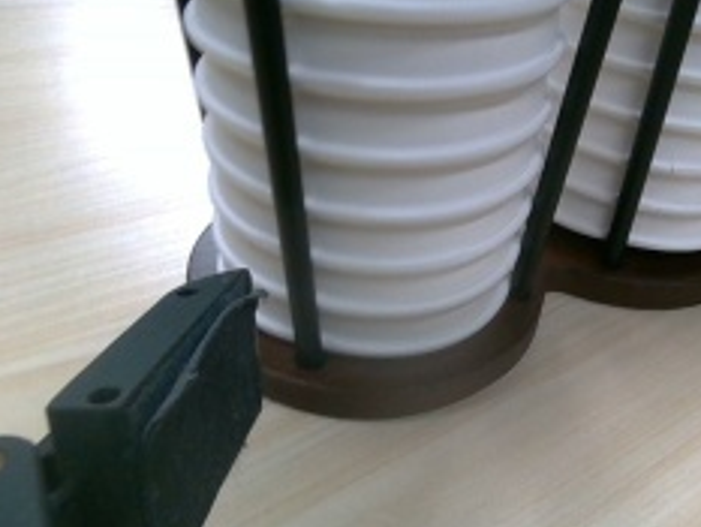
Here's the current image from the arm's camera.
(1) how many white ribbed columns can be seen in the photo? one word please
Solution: two
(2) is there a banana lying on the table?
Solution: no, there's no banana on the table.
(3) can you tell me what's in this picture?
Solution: white ribbed objects, which look like stacked cups, stand in a holder with black rods and a dark brown base on a light wood-grain surface, with a black gripper part at the lower left.
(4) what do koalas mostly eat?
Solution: koalas mostly eat eucalyptus leaves.
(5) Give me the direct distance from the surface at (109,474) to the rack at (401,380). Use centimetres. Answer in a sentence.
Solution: A straight line from the surface at (109,474) to the rack at (401,380) would be 10.5 cm long.
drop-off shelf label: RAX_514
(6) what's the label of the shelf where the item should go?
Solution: it's RAX_514
